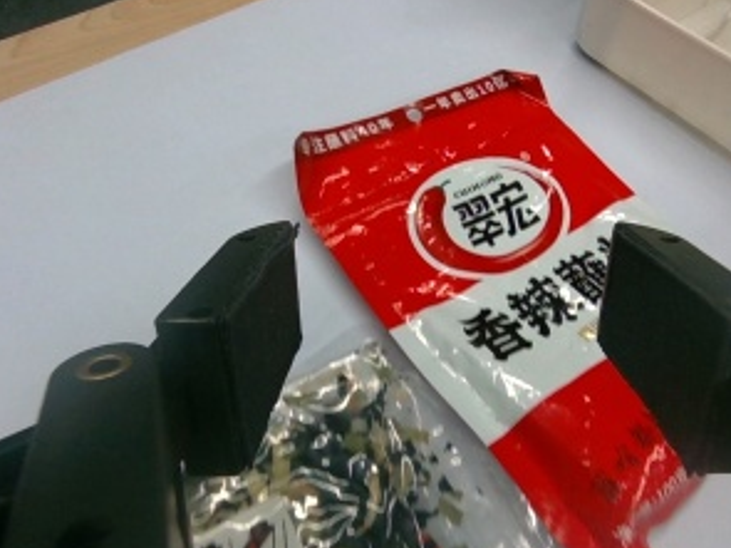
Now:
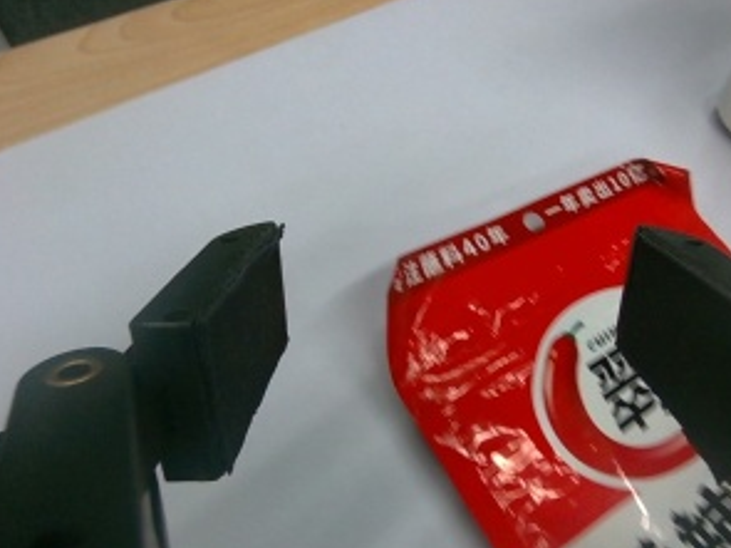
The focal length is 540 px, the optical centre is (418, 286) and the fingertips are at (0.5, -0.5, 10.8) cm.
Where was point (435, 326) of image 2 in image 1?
[335, 181]
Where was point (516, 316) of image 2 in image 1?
[398, 175]
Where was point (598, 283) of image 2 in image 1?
[466, 155]
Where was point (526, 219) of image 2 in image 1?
[408, 113]
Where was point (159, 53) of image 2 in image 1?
[141, 26]
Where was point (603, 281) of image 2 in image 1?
[470, 153]
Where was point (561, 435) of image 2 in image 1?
[427, 248]
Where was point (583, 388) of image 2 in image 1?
[447, 220]
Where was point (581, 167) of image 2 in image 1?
[456, 79]
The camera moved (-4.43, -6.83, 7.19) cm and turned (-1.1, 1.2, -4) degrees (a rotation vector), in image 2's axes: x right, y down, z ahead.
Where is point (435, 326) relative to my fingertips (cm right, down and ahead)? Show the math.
Match in image 1: (335, 181)
Lens distortion: small
With the camera's turn undone = (335, 181) rotated by (1.1, -1.2, 4) degrees = (331, 164)
Parallax in y = 164 - 326 = -162 px
Pixels from centre = 164 - 286 = -122 px
Depth = (focal length * move down - pixels from centre * move ahead) / parallax = (540 * (-6.83) - (-122) * 7.19) / (-162) = (-3688.2 - (-877.18)) / (-162) = -2811.02 / (-162) = 17.4 cm
Right of the camera = (x - centre x) * depth / focal length = (435 - 418) * 17.4 / 540 = 0.5 cm
Down from the camera = (y - centre y) * depth / focal length = (326 - 286) * 17.4 / 540 = 1.3 cm
From the fingertips = (right, down, depth) - fingertips = (0.5, 1.3, 17.4) - (0.5, -0.5, 10.8) = (0.0, 1.8, 6.6) cm
If I closed now, would that point be between the fingertips? no
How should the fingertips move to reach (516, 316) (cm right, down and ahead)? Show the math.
Match in image 1: (398, 175)
Lens distortion: small
With the camera's turn undone = (398, 175) rotated by (1.1, -1.2, 4) degrees = (395, 163)
Parallax in y = 163 - 316 = -153 px
Pixels from centre = 163 - 286 = -123 px
Depth = (focal length * move down - pixels from centre * move ahead) / parallax = (540 * (-6.83) - (-123) * 7.19) / (-153) = (-3688.2 - (-884.37)) / (-153) = -2803.83 / (-153) = 18.3 cm
Right of the camera = (x - centre x) * depth / focal length = (516 - 418) * 18.3 / 540 = 3.3 cm
Down from the camera = (y - centre y) * depth / focal length = (316 - 286) * 18.3 / 540 = 1.0 cm
From the fingertips = (right, down, depth) - fingertips = (3.3, 1.0, 18.3) - (0.5, -0.5, 10.8) = (2.8, 1.5, 7.5) cm
If I closed now, would that point be between the fingertips? no
